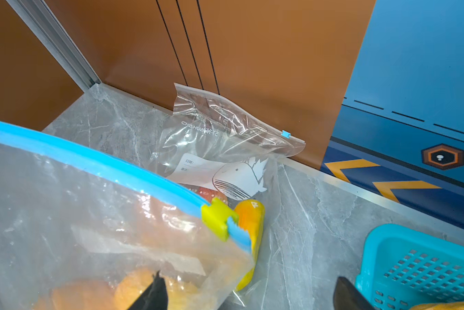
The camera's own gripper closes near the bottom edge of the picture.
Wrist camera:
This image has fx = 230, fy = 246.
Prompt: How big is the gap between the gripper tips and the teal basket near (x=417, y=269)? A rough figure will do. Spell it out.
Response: twenty-eight centimetres

